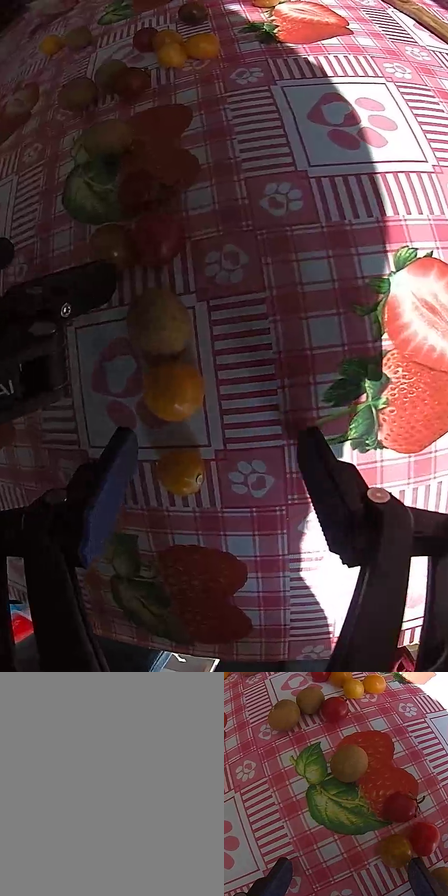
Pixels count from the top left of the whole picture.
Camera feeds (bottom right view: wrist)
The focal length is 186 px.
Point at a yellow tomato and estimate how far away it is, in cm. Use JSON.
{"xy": [396, 850], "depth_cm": 11.4}
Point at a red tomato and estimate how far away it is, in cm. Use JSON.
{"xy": [400, 807], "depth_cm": 11.9}
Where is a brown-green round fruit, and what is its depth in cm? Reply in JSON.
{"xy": [348, 763], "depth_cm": 11.8}
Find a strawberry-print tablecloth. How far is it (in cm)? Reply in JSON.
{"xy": [227, 773], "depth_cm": 13.0}
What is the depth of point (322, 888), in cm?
12.0
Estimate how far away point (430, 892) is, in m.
0.079
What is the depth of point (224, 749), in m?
0.134
